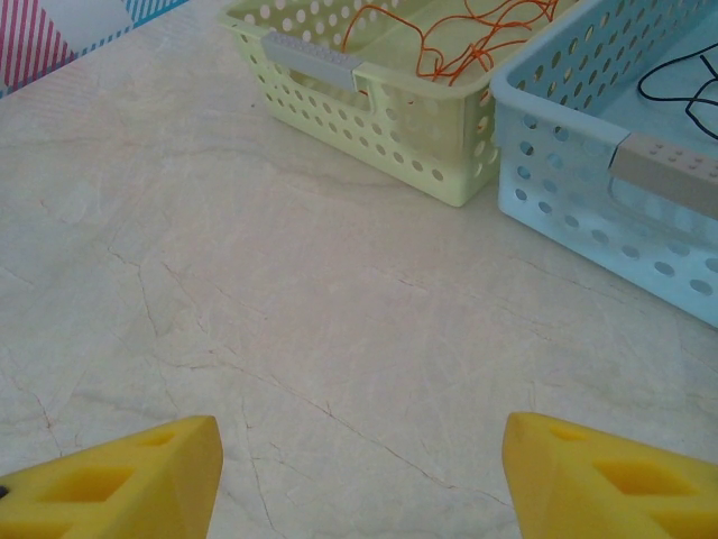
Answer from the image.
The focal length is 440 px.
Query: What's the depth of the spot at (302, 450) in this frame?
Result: I'd say 7.6 in.
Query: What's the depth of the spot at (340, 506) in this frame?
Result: I'd say 7.0 in.
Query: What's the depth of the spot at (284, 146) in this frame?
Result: I'd say 13.1 in.
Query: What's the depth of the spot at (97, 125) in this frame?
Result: I'd say 15.9 in.
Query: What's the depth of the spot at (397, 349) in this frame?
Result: I'd say 8.5 in.
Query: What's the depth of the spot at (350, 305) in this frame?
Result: I'd say 9.3 in.
